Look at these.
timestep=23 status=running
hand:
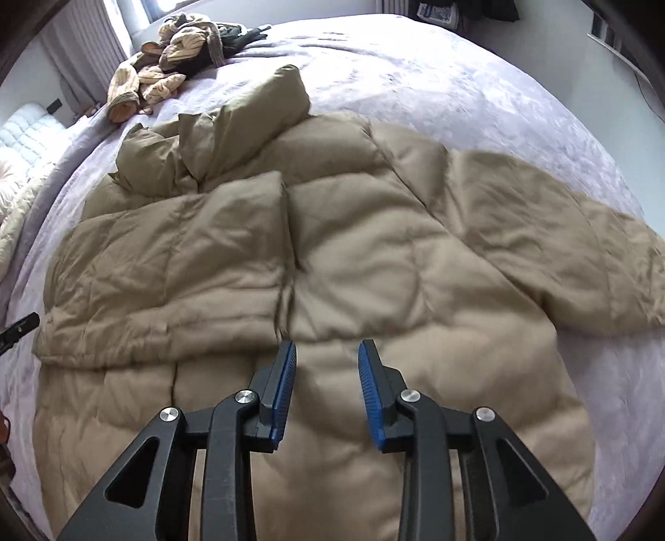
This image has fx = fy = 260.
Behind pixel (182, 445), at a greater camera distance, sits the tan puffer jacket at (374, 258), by 7.5 centimetres.
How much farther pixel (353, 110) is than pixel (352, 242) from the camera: 11.1 centimetres.
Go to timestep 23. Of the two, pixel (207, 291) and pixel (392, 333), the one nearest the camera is pixel (392, 333).
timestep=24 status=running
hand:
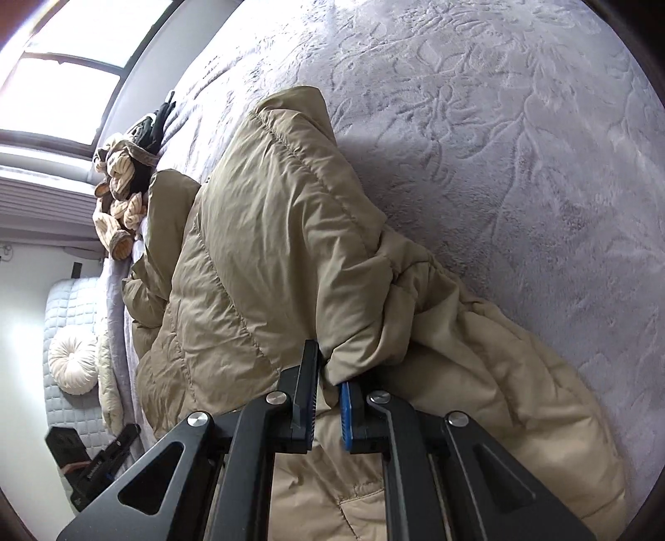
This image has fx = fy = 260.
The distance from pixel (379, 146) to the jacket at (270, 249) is 9.2 centimetres.
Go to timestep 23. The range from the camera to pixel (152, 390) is 11.9 centimetres.
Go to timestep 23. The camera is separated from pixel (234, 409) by 7.0 centimetres.
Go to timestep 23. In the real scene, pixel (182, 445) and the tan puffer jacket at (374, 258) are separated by 12.0 centimetres, point to point.
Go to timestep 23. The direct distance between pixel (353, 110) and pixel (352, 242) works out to 21.5 centimetres.
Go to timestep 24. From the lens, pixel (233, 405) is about 13.2 centimetres away.
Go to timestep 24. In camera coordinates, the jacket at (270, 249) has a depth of 11.3 centimetres.
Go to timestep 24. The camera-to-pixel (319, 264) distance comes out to 9.8 centimetres.
